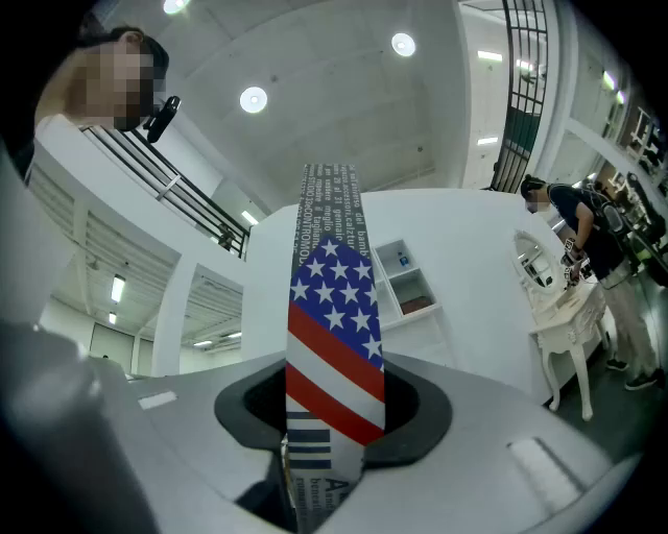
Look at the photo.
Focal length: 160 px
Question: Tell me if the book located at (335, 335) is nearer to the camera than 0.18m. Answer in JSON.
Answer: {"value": true}

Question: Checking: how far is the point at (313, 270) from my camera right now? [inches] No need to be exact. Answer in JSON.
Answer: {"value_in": 4}

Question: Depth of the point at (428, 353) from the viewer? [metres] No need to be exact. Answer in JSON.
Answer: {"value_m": 0.82}

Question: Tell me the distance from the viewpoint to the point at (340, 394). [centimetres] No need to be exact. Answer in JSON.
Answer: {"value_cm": 6}

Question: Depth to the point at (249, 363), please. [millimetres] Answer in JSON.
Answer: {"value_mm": 71}

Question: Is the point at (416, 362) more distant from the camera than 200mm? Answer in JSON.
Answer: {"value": false}

